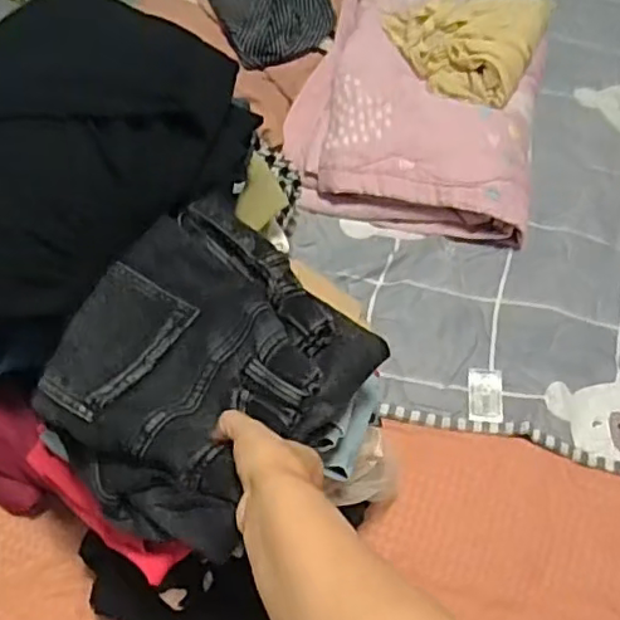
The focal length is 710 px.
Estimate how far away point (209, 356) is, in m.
0.556
